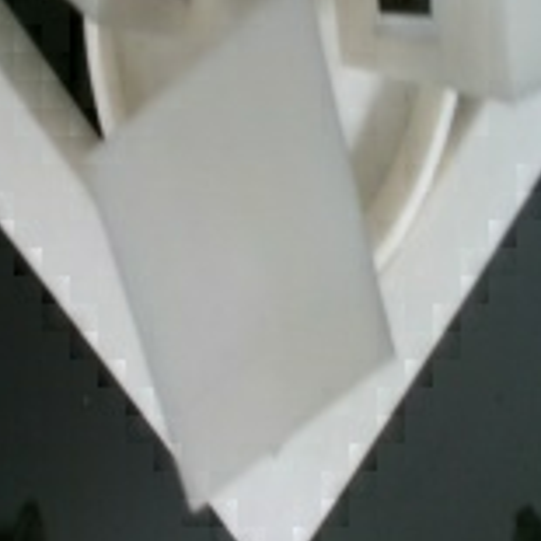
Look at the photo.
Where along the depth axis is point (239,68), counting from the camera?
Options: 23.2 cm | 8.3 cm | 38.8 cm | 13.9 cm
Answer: 8.3 cm
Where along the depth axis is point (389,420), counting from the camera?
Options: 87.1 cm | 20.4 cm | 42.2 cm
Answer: 20.4 cm
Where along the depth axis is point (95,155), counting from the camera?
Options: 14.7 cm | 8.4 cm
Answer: 8.4 cm
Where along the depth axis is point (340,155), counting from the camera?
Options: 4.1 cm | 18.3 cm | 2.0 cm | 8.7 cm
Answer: 8.7 cm
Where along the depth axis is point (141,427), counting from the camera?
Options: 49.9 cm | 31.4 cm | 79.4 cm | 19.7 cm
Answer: 19.7 cm
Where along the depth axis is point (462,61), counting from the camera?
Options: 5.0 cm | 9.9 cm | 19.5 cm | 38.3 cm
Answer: 9.9 cm
